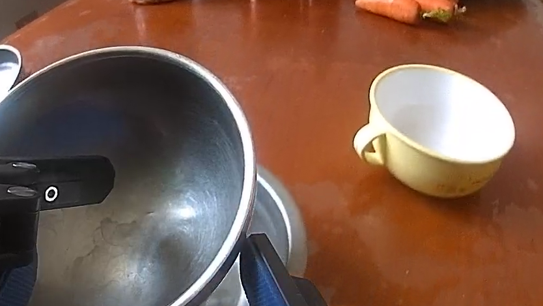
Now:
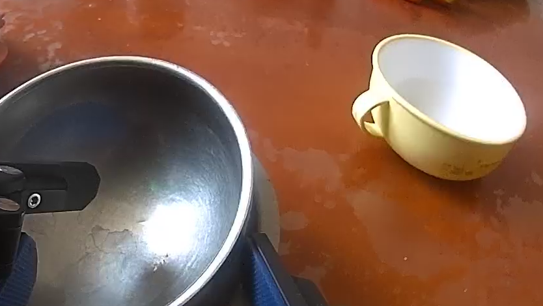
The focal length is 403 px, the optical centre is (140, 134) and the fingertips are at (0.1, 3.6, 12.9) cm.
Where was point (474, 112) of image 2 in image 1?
[467, 132]
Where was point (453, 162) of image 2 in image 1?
[446, 182]
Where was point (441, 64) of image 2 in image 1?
[435, 90]
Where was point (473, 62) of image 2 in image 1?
[464, 84]
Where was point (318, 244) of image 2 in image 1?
[328, 266]
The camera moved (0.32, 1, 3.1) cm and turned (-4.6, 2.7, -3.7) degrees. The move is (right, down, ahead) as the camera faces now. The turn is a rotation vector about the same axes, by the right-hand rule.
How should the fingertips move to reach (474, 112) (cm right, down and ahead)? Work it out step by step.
Same point in image 1: (467, 132)
Lens distortion: too large to triangulate
Depth ≈ 20.8 cm
Right of the camera ≈ 23.2 cm
Down from the camera ≈ -1.5 cm
Offset = (right, down, depth) − fingertips = (23.2, -1.5, 20.8) − (0.1, 3.6, 12.9) = (23.1, -5.1, 7.9) cm
If I closed now, would that point be between the fingertips? no
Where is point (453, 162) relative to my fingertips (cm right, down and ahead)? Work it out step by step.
Same point in image 1: (446, 182)
Lens distortion: large, but it mostly cancels out here
Without the rotation = (446, 182) rotated by (4.6, -2.7, 3.7) degrees = (412, 167)
Disparity in x = 412 − 453 = -41 px
Pixels from centre = 412 − 140 = 272 px
Depth = (focal length × move right − pixels from centre × move ahead) ÷ disparity = (403 × 0.32 − 272 × 3.1) ÷ (-41) = (128.96 − 843.2) ÷ (-41) = -714.24 ÷ (-41) = 17.4 cm
Right of the camera ≈ 17.5 cm
Down from the camera ≈ 1.6 cm
Offset = (right, down, depth) − fingertips = (17.5, 1.6, 17.4) − (0.1, 3.6, 12.9) = (17.4, -2.0, 4.5) cm
If I closed now, would that point be between the fingertips? no
